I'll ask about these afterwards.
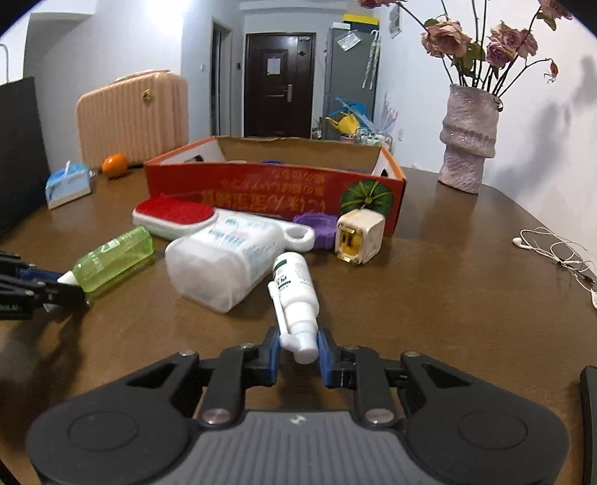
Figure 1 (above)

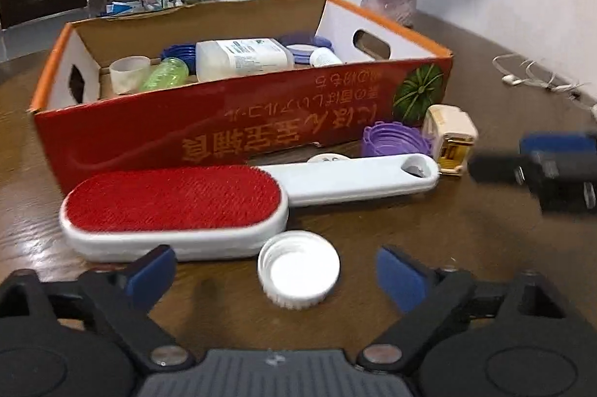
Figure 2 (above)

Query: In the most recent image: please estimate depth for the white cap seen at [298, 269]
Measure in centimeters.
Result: 17.4 cm
